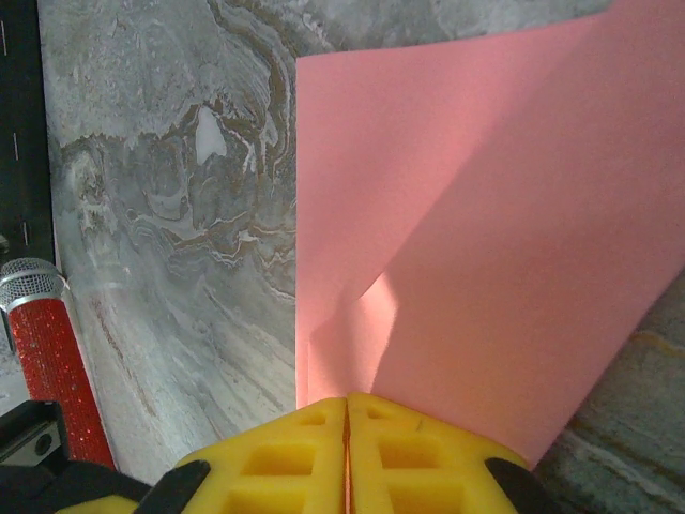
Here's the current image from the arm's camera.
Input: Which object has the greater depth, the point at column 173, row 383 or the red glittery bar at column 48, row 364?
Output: red glittery bar at column 48, row 364
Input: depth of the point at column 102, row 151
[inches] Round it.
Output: 9
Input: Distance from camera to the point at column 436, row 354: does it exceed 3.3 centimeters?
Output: yep
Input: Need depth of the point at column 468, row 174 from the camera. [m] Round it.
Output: 0.07
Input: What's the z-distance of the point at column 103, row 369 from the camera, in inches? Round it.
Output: 12
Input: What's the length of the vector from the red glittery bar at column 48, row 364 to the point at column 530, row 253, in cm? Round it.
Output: 38
